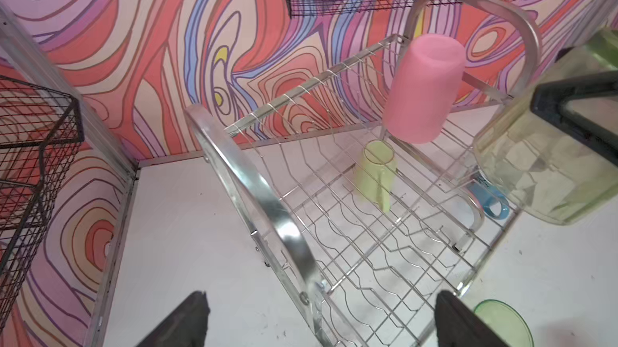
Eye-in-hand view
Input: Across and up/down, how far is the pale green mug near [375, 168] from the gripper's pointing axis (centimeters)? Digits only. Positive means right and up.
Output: (10.3, -14.5)
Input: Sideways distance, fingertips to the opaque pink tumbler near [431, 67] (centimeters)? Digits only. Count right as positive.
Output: 11.6
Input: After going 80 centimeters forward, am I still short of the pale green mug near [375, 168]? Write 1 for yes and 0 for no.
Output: 0
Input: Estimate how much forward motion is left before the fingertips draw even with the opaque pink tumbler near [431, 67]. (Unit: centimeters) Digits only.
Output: 22.0
